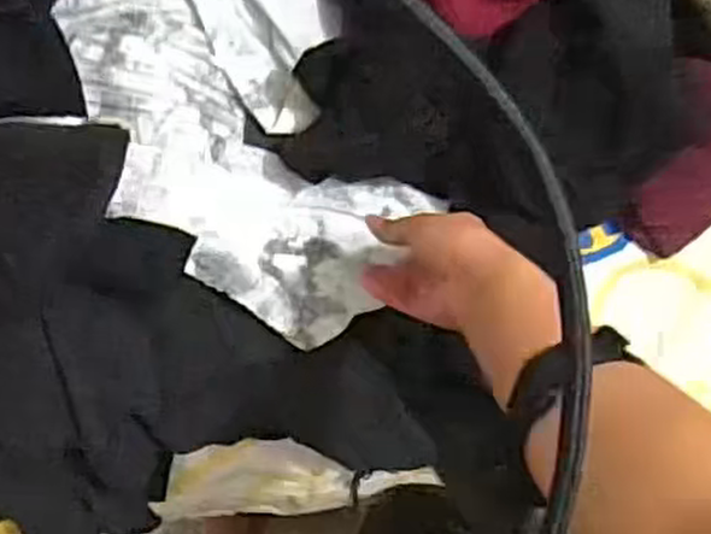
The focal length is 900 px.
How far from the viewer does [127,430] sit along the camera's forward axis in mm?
690

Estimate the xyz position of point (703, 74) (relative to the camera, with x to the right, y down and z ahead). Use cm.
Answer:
(25.6, -14.2, 66.8)

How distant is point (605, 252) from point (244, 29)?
0.350 m

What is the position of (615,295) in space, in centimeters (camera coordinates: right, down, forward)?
(21.8, 2.4, 76.9)

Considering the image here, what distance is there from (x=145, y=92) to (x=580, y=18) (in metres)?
0.310

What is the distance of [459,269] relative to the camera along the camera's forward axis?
516 millimetres

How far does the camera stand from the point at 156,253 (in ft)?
2.235

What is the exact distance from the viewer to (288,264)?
0.681 metres

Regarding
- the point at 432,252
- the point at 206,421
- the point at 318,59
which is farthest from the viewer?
the point at 206,421

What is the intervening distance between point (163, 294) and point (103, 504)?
0.193 meters

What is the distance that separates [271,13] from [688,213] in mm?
363

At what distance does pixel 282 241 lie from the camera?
26.70 inches

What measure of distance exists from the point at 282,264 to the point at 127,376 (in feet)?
0.478

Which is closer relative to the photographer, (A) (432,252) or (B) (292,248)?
(A) (432,252)

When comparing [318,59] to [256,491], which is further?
[256,491]

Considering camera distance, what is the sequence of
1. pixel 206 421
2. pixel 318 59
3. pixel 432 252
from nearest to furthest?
1. pixel 432 252
2. pixel 318 59
3. pixel 206 421

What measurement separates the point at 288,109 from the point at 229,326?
0.579 ft

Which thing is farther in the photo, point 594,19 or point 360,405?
point 360,405

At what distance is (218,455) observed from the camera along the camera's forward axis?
0.751 m

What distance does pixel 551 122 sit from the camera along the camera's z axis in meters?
0.660

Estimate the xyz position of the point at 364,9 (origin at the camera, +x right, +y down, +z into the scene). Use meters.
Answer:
(0.006, -0.176, 0.610)

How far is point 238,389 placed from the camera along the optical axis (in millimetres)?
714

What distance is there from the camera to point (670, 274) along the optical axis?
762 millimetres
